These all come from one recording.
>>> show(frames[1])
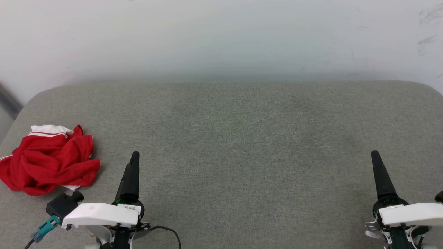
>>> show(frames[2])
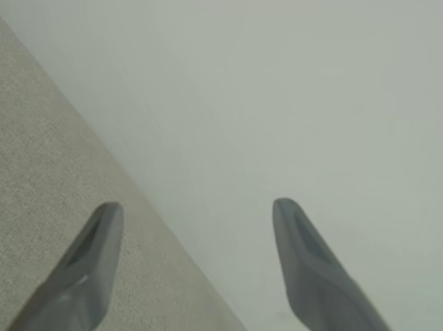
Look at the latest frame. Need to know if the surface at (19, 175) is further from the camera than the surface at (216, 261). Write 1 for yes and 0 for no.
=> 0
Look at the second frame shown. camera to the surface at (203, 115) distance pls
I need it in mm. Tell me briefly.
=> 641 mm from the camera.
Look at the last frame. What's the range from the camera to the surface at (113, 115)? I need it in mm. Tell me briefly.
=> It's about 624 mm away.
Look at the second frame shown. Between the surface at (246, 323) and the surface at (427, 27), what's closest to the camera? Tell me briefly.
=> The surface at (427, 27), I think.
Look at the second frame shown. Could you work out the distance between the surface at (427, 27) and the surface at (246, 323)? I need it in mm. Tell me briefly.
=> Roughly 744 mm in a straight line.
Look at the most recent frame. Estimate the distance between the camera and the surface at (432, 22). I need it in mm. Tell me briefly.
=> 609 mm.
